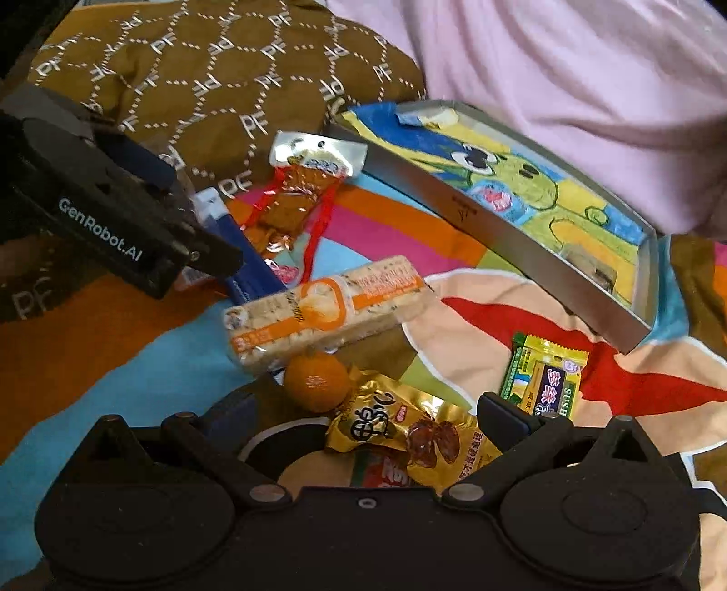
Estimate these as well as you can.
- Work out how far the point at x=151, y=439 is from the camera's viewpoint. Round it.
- 3 inches
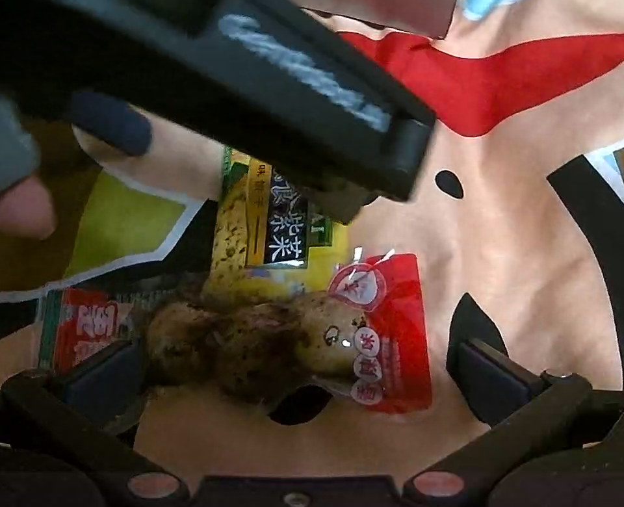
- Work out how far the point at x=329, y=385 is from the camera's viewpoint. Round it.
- 6 inches
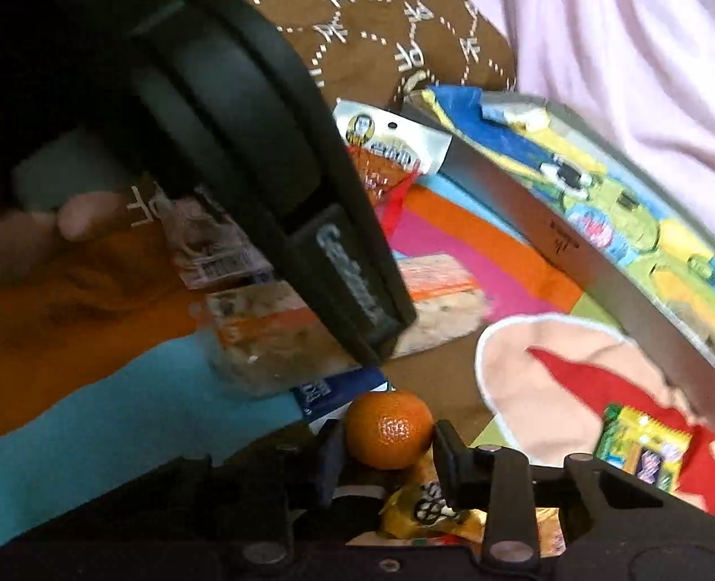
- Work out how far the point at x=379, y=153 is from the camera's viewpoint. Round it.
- 10 inches
